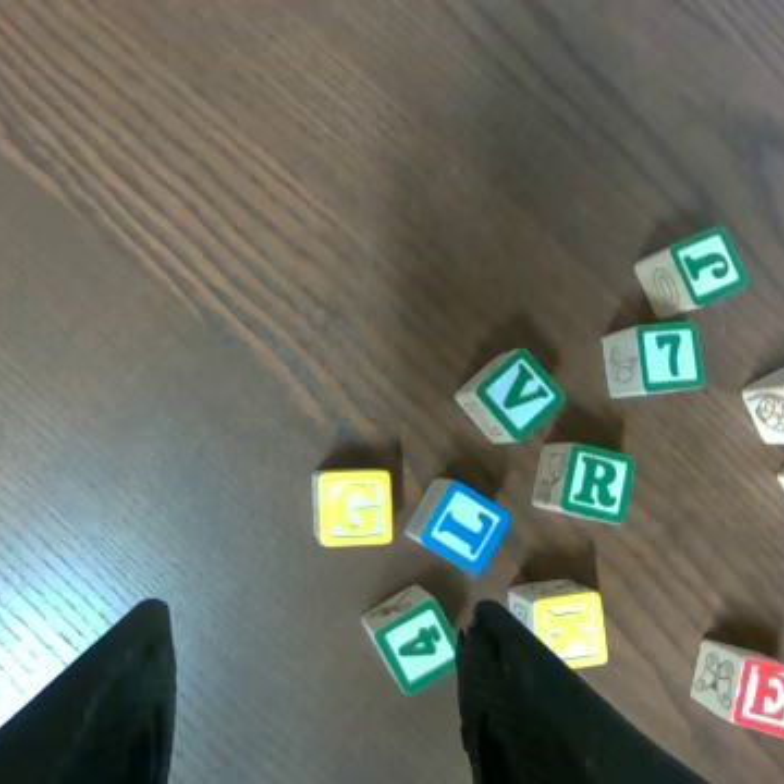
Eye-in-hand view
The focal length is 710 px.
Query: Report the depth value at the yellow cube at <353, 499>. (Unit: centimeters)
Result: 29.1 centimeters
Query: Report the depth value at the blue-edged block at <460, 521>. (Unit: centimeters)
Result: 29.5 centimeters
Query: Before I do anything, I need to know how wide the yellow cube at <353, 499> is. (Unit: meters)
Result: 0.032 meters
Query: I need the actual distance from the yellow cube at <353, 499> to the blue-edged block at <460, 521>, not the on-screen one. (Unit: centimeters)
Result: 4.6 centimeters
